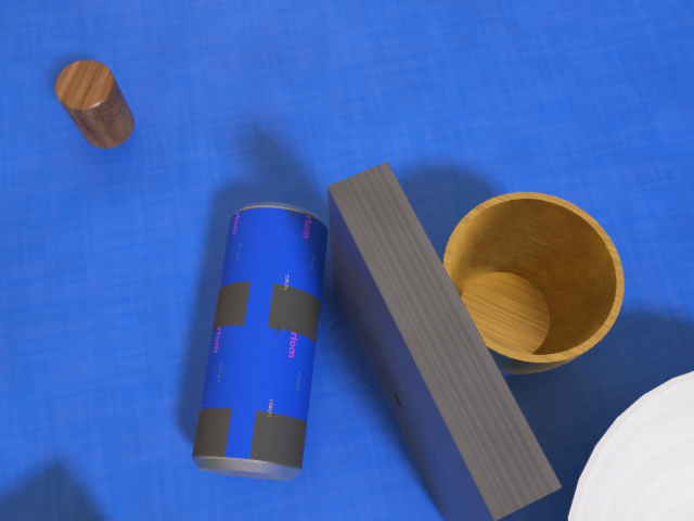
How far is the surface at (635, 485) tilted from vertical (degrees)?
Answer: 52
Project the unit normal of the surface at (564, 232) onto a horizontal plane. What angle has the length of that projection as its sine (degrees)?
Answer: 85
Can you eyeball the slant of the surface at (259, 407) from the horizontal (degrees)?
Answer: 13
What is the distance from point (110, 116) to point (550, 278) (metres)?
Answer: 0.263
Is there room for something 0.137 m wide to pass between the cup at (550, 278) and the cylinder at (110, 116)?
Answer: Yes
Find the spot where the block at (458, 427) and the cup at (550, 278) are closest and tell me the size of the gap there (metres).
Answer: 0.009
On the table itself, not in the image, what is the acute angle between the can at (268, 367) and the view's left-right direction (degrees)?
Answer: 85
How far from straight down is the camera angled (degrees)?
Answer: 20
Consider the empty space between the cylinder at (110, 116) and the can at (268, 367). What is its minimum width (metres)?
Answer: 0.096
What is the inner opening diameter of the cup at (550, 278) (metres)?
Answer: 0.077
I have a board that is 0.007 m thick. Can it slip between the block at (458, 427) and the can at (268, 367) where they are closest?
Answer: No
